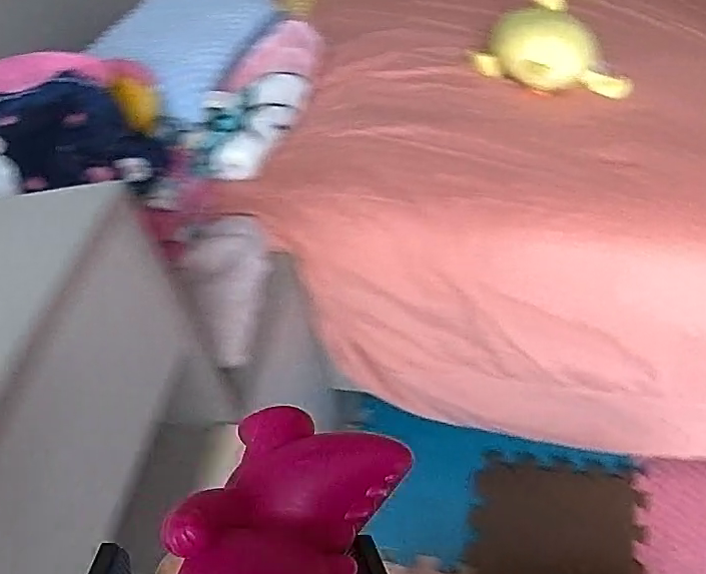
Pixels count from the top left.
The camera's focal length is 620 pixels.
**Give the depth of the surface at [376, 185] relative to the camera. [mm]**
846 mm from the camera.

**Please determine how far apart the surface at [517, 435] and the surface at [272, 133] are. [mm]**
About 614 mm, straight-line.

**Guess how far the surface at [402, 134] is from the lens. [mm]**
928 mm.

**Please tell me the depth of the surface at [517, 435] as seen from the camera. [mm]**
The surface at [517, 435] sits about 981 mm away.

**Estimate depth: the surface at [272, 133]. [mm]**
Roughly 918 mm.

